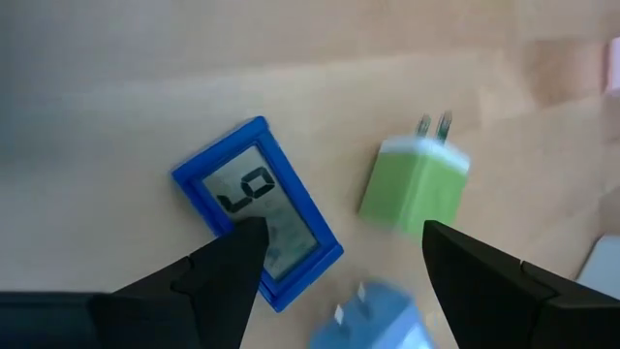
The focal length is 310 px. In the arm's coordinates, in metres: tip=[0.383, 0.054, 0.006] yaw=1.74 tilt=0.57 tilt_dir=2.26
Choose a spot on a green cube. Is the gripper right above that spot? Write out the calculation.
Green cube: pixel (417, 189)
Going straight down, the gripper lands at: (326, 226)
Error right in the image ~ 0.034 m
Error up in the image ~ 0.014 m
Image right, in the arm's axes = (cos(yaw), sin(yaw)) = (cos(1.74), sin(1.74)) = (-0.168, 0.986)
Image up, in the arm's axes = (-sin(yaw), cos(yaw)) = (-0.986, -0.168)
Move = error right * image right + error up * image up = 0.034 * (-0.168, 0.986) + 0.014 * (-0.986, -0.168) = (-0.020, 0.031) m
Target = tip + move = (0.383, 0.054) + (-0.020, 0.031) = (0.363, 0.085) m
Length of the move = sqrt((-0.020)**2 + 0.031**2) = 0.037 m
Lined up (within 0.02 m)? 0.037 >= 0.02, so no
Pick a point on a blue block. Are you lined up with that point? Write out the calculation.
Blue block: pixel (257, 207)
Going straight down, the gripper lands at: (326, 226)
Error right in the image ~ -0.027 m
Error up in the image ~ 0.009 m
Image right, in the arm's axes = (cos(yaw), sin(yaw)) = (cos(1.74), sin(1.74)) = (-0.168, 0.986)
Image up, in the arm's axes = (-sin(yaw), cos(yaw)) = (-0.986, -0.168)
Move = error right * image right + error up * image up = -0.027 * (-0.168, 0.986) + 0.009 * (-0.986, -0.168) = (-0.004, -0.028) m
Target = tip + move = (0.383, 0.054) + (-0.004, -0.028) = (0.379, 0.026) m
Length of the move = sqrt((-0.004)**2 + (-0.028)**2) = 0.028 m
Lined up (within 0.02 m)? 0.028 >= 0.02, so no
